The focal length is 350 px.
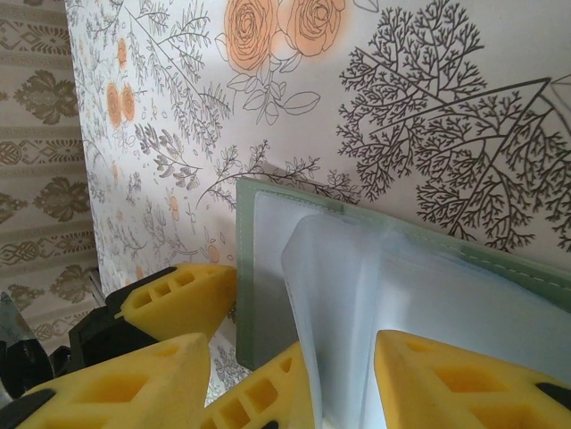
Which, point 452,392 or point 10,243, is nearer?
point 452,392

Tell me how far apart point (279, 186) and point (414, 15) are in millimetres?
77

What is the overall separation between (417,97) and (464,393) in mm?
78

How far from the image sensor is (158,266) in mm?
302

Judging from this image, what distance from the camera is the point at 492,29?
0.278 feet

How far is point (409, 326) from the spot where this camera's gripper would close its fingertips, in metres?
0.034

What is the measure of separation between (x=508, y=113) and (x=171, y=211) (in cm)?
22.2

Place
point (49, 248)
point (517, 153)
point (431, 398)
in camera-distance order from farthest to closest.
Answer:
point (49, 248) → point (517, 153) → point (431, 398)

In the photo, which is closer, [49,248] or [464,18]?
[464,18]

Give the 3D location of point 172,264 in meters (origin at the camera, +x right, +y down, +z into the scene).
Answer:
(-0.091, 0.039, 0.275)

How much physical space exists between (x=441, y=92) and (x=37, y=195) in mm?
554

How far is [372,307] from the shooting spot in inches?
4.20

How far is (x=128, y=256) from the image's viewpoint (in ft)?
1.199

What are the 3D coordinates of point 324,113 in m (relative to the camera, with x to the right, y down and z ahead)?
(0.014, -0.037, 0.130)

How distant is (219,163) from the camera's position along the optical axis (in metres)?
0.193

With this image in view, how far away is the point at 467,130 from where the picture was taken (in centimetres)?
9.3

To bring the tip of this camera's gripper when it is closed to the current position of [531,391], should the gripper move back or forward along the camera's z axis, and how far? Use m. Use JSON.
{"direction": "back", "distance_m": 0.033}

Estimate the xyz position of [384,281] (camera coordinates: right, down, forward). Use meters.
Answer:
(0.029, 0.020, 0.103)

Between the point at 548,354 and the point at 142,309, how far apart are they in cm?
16.2

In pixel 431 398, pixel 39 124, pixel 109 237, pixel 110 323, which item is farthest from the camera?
pixel 39 124

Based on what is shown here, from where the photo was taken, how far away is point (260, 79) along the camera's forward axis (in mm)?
154

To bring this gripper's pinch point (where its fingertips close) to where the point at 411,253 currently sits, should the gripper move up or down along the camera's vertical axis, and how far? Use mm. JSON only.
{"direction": "up", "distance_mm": 25}

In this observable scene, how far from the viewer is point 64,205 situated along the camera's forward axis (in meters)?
0.511

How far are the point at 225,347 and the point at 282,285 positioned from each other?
3.97 inches

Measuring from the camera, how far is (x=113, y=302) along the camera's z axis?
0.178 m

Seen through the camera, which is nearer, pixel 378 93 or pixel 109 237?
pixel 378 93

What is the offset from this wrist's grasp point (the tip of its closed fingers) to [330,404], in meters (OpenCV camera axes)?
(0.015, 0.035, 0.035)
